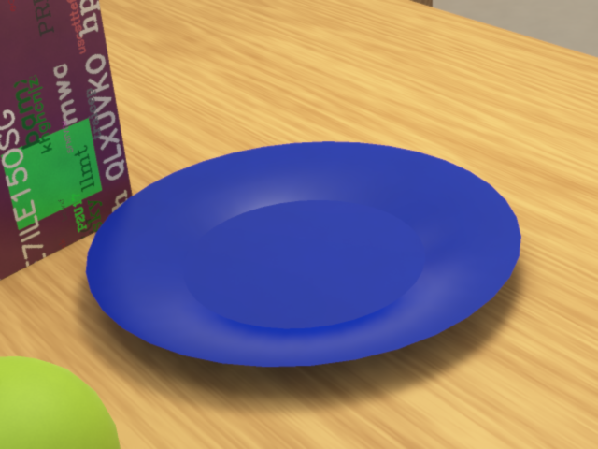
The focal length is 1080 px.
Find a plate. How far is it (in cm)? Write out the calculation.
Position in the image: (303, 253)
Edge pixels: (86, 263), (519, 244)
Apparent size = sqrt((519 - 86)**2 + (263 - 244)**2) = 433 px
Real size ~ 19.0 cm
Depth = focal length * real size / apparent size = 1080 * 19.0 / 433 = 47.4 cm
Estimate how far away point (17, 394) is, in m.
0.322
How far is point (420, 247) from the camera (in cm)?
49.5
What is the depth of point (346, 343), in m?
0.419
